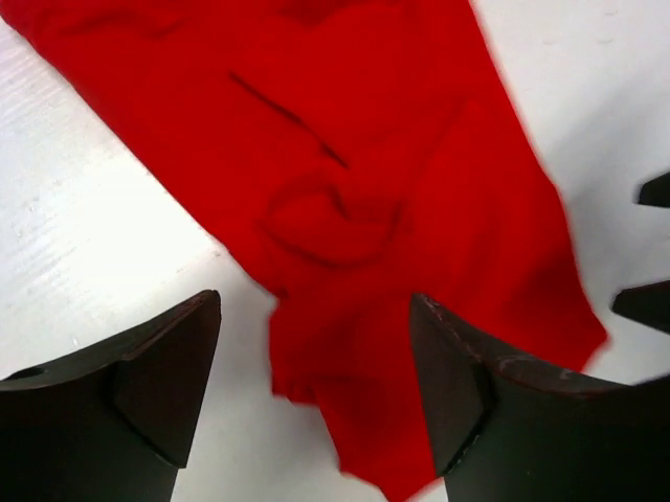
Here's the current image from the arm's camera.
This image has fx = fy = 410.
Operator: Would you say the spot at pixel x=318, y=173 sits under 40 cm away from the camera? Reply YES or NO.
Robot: YES
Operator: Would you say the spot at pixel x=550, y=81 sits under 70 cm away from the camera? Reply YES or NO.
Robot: YES
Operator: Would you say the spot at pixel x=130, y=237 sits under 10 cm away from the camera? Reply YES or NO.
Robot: NO
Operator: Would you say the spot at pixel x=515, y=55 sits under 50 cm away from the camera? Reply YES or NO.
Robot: YES
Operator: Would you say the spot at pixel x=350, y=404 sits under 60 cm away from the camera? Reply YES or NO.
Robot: YES
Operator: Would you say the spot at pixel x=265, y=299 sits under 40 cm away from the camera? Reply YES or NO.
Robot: YES
